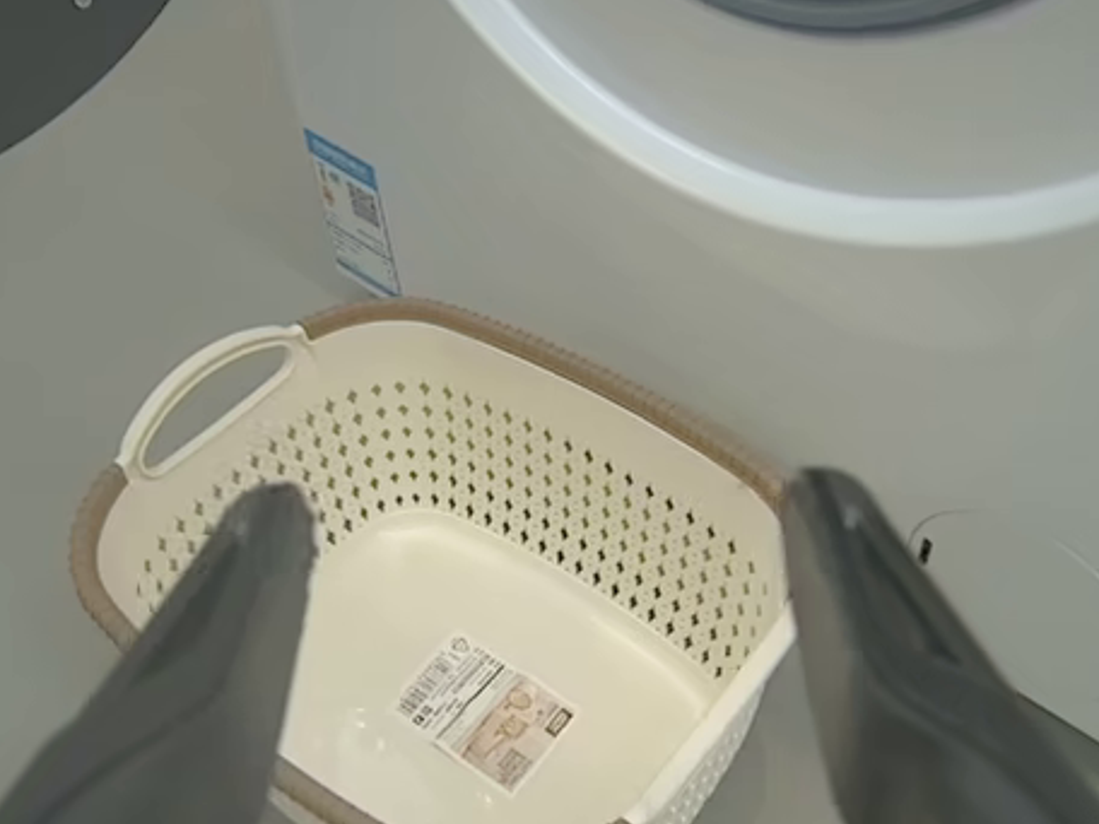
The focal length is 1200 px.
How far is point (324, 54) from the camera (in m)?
0.656
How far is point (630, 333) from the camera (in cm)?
60.2
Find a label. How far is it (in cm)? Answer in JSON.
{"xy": [473, 702], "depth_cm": 59.2}
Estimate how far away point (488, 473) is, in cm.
64.0
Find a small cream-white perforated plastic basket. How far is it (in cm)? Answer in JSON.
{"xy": [548, 593], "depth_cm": 63.5}
